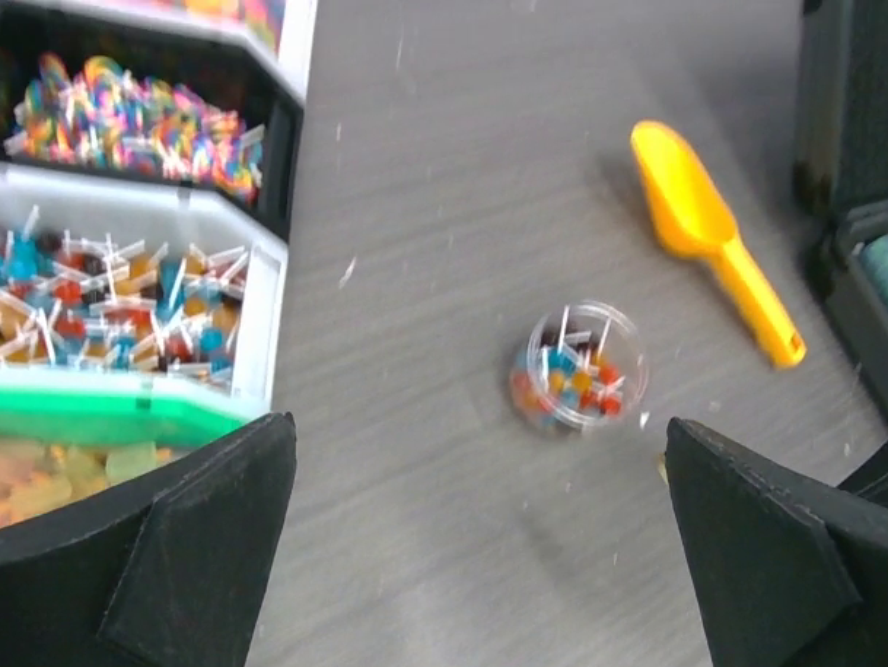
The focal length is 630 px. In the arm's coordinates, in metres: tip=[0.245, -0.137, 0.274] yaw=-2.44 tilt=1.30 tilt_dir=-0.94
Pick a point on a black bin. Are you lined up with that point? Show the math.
Black bin: pixel (24, 29)
Where the gripper would land if lowered straight down: (367, 552)
Gap right in the picture ≈ -0.237 m
Gap up in the picture ≈ 0.287 m
Picture right, in the arm's axes = (cos(yaw), sin(yaw)) = (cos(-2.44), sin(-2.44)) = (-0.764, -0.645)
Picture up, in the arm's axes = (-sin(yaw), cos(yaw)) = (0.645, -0.764)
Move = gap right · picture right + gap up · picture up = -0.237 · (-0.764, -0.645) + 0.287 · (0.645, -0.764) = (0.366, -0.066) m
Target = tip + move = (0.245, -0.137) + (0.366, -0.066) = (0.611, -0.203) m
Distance to move = √(0.366² + (-0.066)²) = 0.372 m
Lined up (within 0.02 m)? 0.372 ≥ 0.02, so no
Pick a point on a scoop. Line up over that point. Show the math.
Scoop: pixel (693, 219)
Where the gripper would land if lowered straight down: (367, 552)
Gap right in the picture ≈ 0.232 m
Gap up in the picture ≈ 0.259 m
Picture right, in the arm's axes = (cos(yaw), sin(yaw)) = (cos(-2.44), sin(-2.44)) = (-0.764, -0.645)
Picture up, in the arm's axes = (-sin(yaw), cos(yaw)) = (0.645, -0.764)
Move = gap right · picture right + gap up · picture up = 0.232 · (-0.764, -0.645) + 0.259 · (0.645, -0.764) = (-0.010, -0.348) m
Target = tip + move = (0.245, -0.137) + (-0.010, -0.348) = (0.235, -0.485) m
Distance to move = √((-0.010)² + (-0.348)²) = 0.348 m
Already lined up (within 0.02 m)? 0.348 ≥ 0.02, so no
